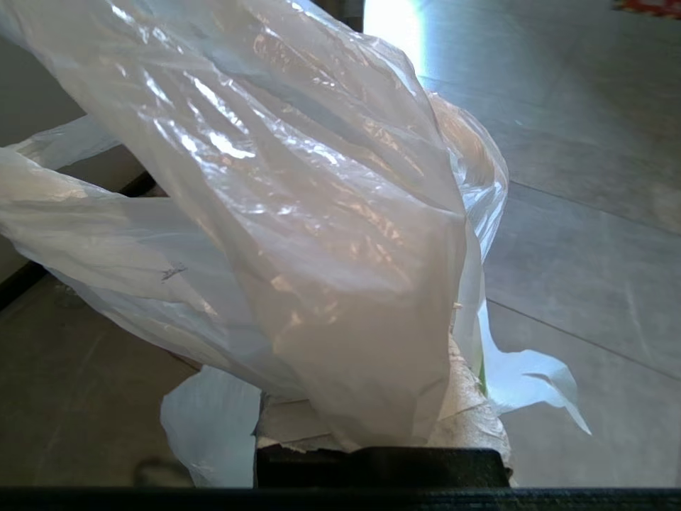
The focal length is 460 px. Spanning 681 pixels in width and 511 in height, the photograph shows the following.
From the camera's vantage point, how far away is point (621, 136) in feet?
4.138

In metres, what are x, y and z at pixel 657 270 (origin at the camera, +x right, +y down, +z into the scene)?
(0.639, 0.029, 0.949)

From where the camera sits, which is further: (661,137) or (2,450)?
(661,137)

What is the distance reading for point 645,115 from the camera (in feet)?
4.370

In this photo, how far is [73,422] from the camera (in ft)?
2.414

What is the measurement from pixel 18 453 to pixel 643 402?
3.331ft

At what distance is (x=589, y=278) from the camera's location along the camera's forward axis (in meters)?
0.936

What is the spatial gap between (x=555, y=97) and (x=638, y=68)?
1.233 ft

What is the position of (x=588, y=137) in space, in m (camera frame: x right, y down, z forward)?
(0.666, -0.318, 1.260)

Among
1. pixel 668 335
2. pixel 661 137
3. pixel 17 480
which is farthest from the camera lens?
pixel 661 137

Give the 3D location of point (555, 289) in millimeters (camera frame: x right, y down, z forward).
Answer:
(422, 66, 920)

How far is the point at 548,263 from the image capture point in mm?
963

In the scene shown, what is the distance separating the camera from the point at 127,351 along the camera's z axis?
82.6 centimetres

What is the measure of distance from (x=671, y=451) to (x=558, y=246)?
427 mm

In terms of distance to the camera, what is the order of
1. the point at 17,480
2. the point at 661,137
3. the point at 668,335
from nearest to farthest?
the point at 17,480, the point at 668,335, the point at 661,137

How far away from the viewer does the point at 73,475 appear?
680mm

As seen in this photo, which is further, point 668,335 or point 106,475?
point 668,335

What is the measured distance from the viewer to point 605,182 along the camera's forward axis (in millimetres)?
1135

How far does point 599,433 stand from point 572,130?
33.96 inches

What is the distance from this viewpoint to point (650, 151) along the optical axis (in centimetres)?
121.5

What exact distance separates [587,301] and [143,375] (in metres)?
0.840

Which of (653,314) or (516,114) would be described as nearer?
(653,314)

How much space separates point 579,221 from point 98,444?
1053mm
